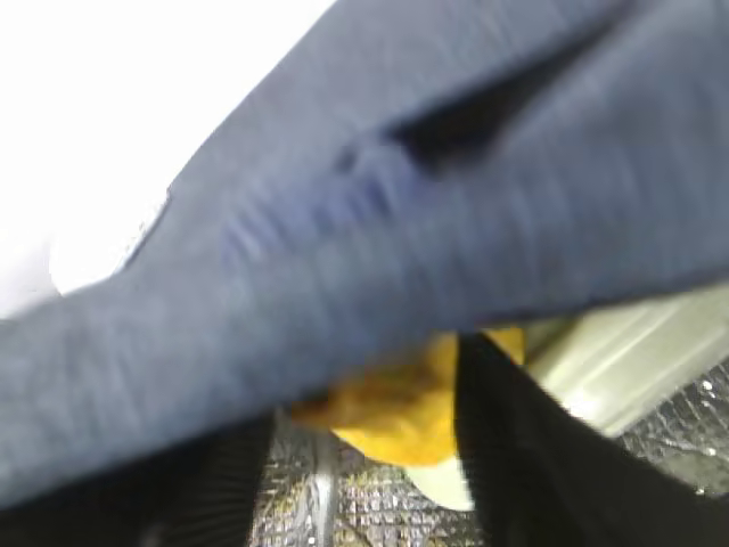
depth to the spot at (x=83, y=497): 6.5 cm
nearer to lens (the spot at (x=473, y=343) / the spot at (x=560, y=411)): the spot at (x=560, y=411)
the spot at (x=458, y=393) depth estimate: 11.4 cm
